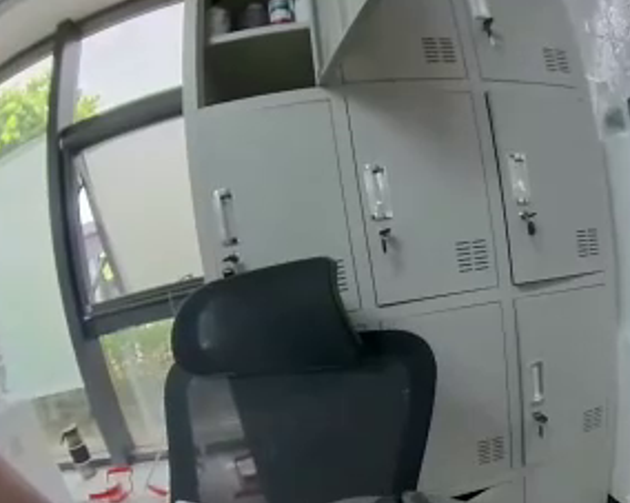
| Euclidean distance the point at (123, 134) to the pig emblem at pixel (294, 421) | not in view |
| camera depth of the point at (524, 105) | 0.665 m |
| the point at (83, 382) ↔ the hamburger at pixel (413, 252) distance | no hamburger in view |
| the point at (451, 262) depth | 0.649 m |
